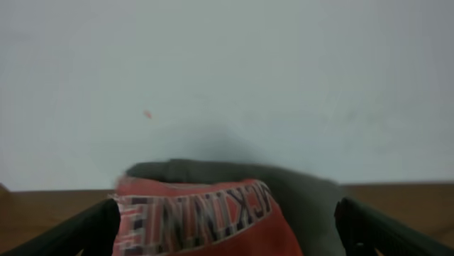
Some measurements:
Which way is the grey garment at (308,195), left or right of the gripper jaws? right
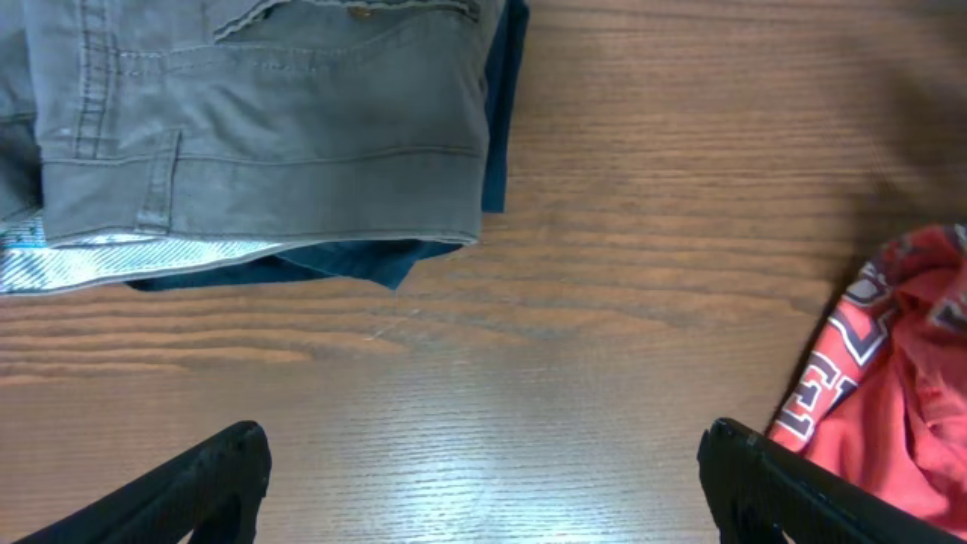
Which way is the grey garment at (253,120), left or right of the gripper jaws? left
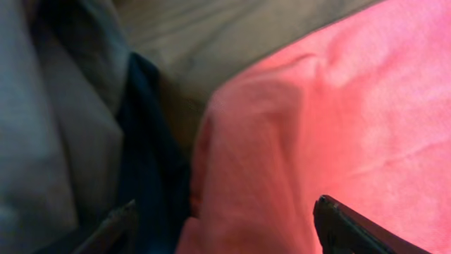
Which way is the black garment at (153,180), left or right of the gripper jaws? left
